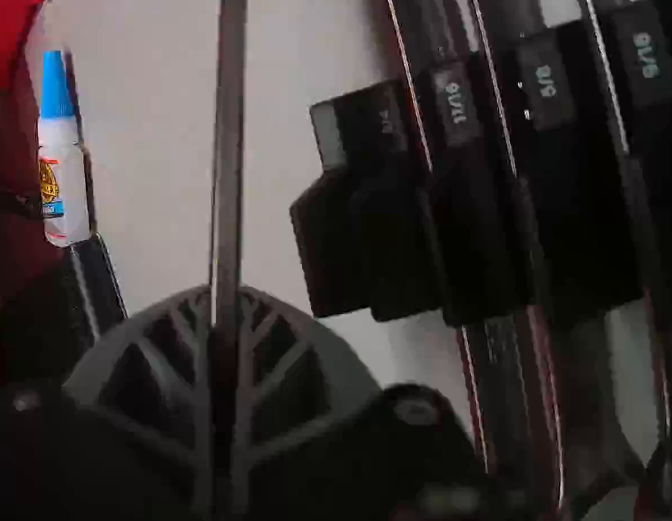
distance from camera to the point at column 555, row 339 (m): 0.13
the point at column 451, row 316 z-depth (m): 0.12
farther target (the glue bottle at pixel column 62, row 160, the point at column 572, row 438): glue bottle at pixel column 62, row 160
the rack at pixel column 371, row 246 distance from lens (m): 0.13
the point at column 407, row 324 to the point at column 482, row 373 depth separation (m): 0.04
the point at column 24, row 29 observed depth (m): 0.29
